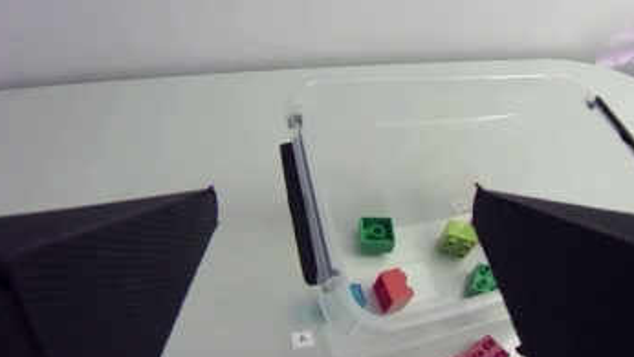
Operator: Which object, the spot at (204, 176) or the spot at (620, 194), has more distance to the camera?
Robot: the spot at (204, 176)
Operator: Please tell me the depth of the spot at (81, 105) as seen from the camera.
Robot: 0.492 m
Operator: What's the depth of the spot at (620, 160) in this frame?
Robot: 0.284 m
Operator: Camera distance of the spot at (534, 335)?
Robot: 0.078 m
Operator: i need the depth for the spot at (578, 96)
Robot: 0.324 m
